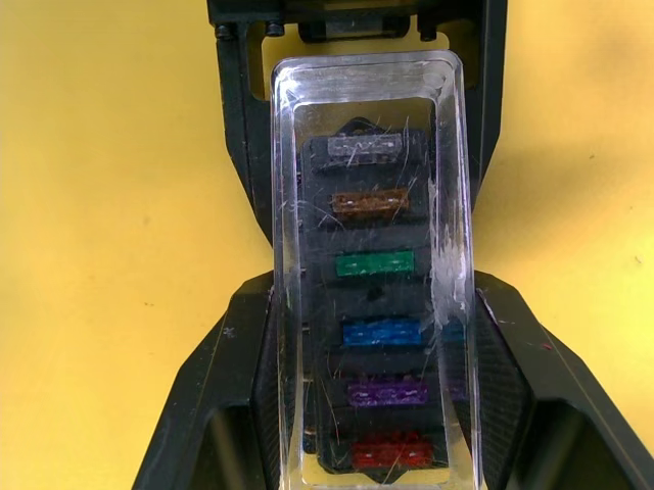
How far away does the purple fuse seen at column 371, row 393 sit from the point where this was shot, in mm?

89

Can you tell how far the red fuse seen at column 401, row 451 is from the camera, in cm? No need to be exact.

9

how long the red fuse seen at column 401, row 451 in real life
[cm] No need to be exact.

2

